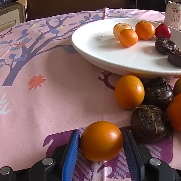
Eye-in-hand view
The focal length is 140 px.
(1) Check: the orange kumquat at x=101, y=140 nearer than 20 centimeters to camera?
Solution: Yes
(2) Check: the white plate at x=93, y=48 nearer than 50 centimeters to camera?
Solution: Yes
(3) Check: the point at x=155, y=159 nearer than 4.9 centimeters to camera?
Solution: No
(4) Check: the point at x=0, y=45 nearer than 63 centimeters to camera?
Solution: Yes
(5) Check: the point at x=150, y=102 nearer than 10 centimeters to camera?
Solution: No
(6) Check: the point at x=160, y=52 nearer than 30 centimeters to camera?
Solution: Yes
